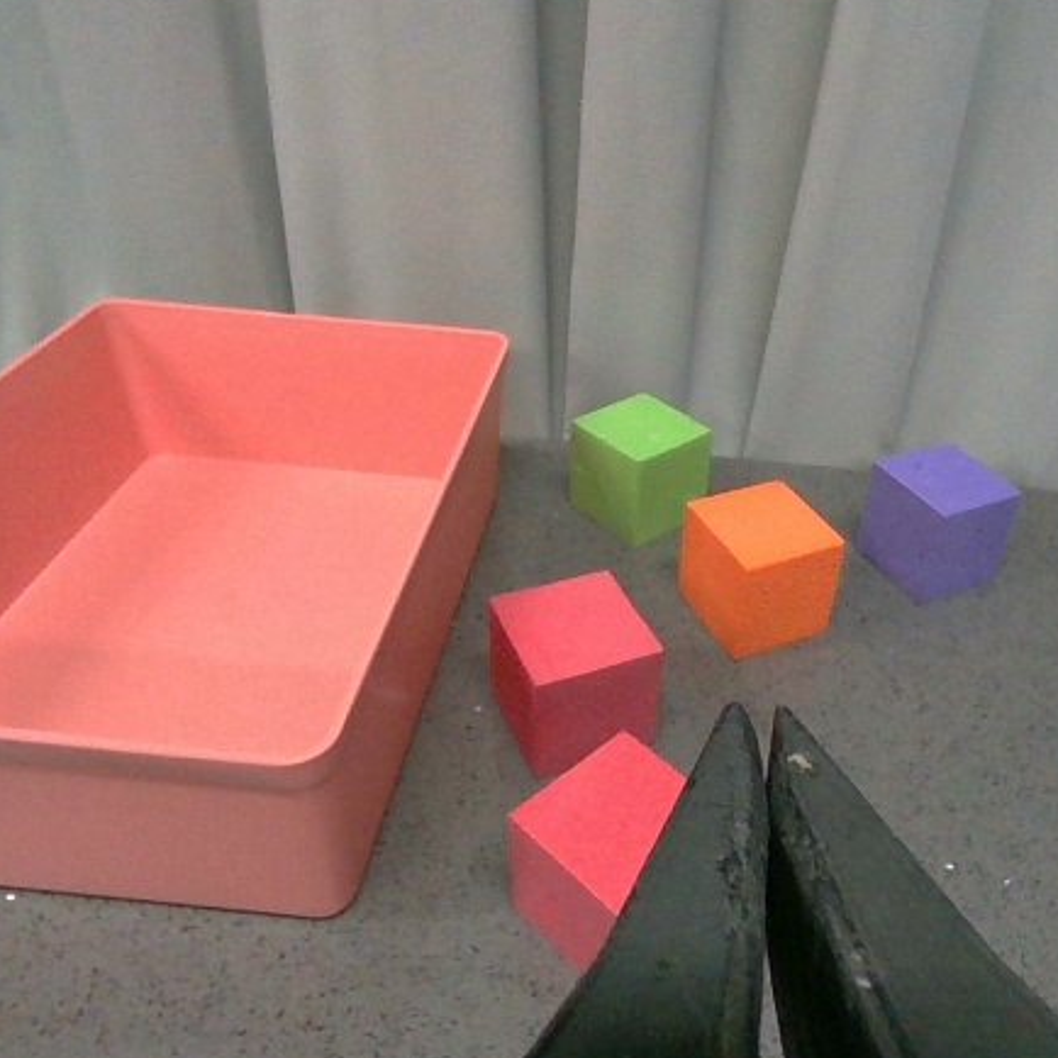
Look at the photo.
Query: I'd like the distance from the camera to the pink cube near (583, 839).
(A) 0.684m
(B) 0.334m
(C) 0.163m
Result: B
Query: Camera-to-purple cube near (939, 513) range?
(A) 0.275m
(B) 0.145m
(C) 0.520m
Result: C
Query: how wide would u say the purple cube near (939, 513) is
(A) 0.039m
(B) 0.082m
(C) 0.176m
(D) 0.018m
Result: B
